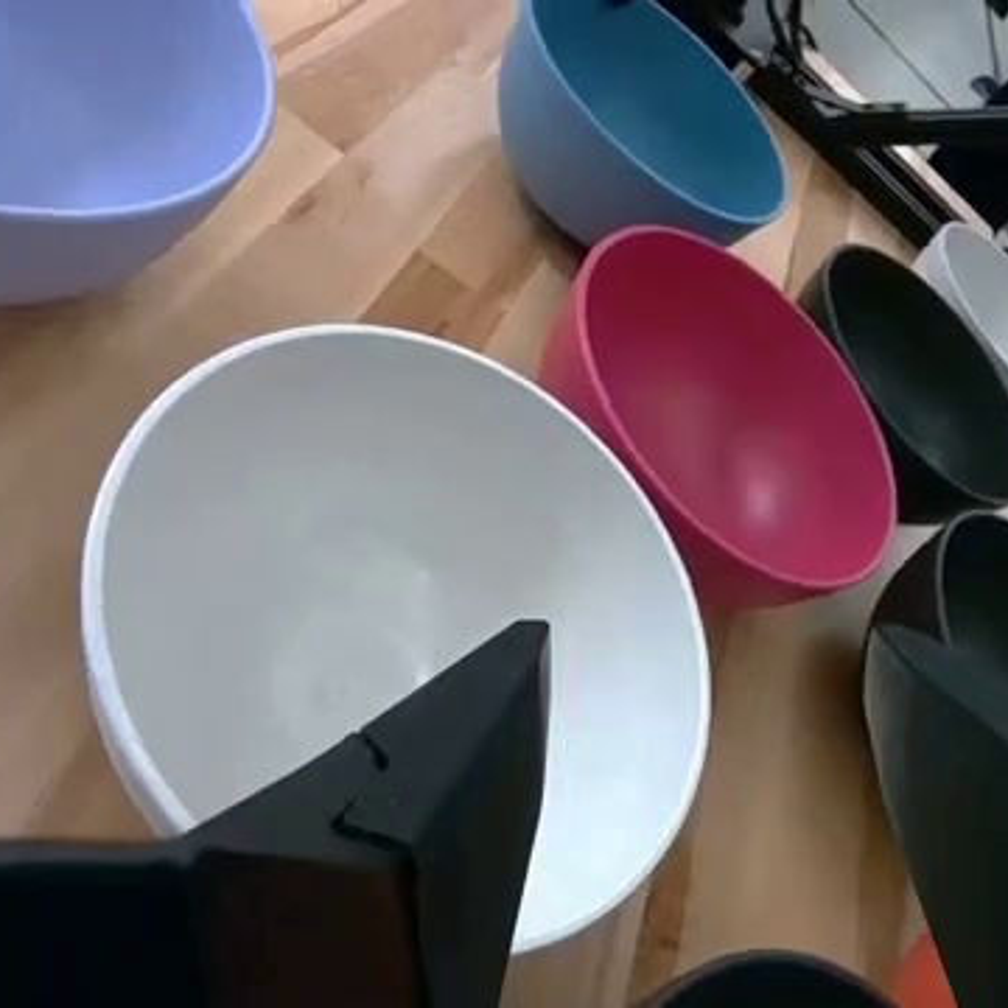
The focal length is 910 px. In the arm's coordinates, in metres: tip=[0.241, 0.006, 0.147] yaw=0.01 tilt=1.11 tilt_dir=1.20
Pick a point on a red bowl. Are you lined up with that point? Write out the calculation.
Red bowl: at (695, 368)
Going straight down, the gripper lands at: (267, 922)
Offset right in the image ≈ 0.120 m
Offset up in the image ≈ 0.238 m
Image right, in the arm's axes = (cos(yaw), sin(yaw)) = (cos(0.01), sin(0.01)) = (1.000, 0.010)
Image up, in the arm's axes = (-sin(yaw), cos(yaw)) = (-0.010, 1.000)
Move = offset right × image right + offset up × image up = 0.120 × (1.000, 0.010) + 0.238 × (-0.010, 1.000) = (0.118, 0.239) m
New position = tip + move = (0.241, 0.006) + (0.118, 0.239) = (0.359, 0.245) m
Distance to move = √(0.118² + 0.239²) = 0.267 m
Lined up (within 0.02 m)? 0.267 ≥ 0.02, so no
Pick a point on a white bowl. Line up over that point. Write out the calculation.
White bowl: at (365, 505)
Going straight down, the gripper lands at: (267, 922)
Offset right in the image ≈ -0.007 m (measured parallel to the ground, though from here the point appears right of the landing spot)
Offset up in the image ≈ 0.106 m
Image right, in the arm's axes = (cos(yaw), sin(yaw)) = (cos(0.01), sin(0.01)) = (1.000, 0.010)
Image up, in the arm's axes = (-sin(yaw), cos(yaw)) = (-0.010, 1.000)
Move = offset right × image right + offset up × image up = -0.007 × (1.000, 0.010) + 0.106 × (-0.010, 1.000) = (-0.008, 0.106) m
New position = tip + move = (0.241, 0.006) + (-0.008, 0.106) = (0.233, 0.112) m
Distance to move = √((-0.008)² + 0.106²) = 0.106 m
Lined up to begin with (within 0.02 m)? 0.106 ≥ 0.02, so no
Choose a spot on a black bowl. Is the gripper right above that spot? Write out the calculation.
Black bowl: at (956, 438)
Going straight down, the gripper lands at: (267, 922)
Offset right in the image ≈ 0.299 m
Offset up in the image ≈ 0.282 m
Image right, in the arm's axes = (cos(yaw), sin(yaw)) = (cos(0.01), sin(0.01)) = (1.000, 0.010)
Image up, in the arm's axes = (-sin(yaw), cos(yaw)) = (-0.010, 1.000)
Move = offset right × image right + offset up × image up = 0.299 × (1.000, 0.010) + 0.282 × (-0.010, 1.000) = (0.296, 0.285) m
New position = tip + move = (0.241, 0.006) + (0.296, 0.285) = (0.537, 0.291) m
Distance to move = √(0.296² + 0.285²) = 0.411 m
Lined up (within 0.02 m)? 0.411 ≥ 0.02, so no
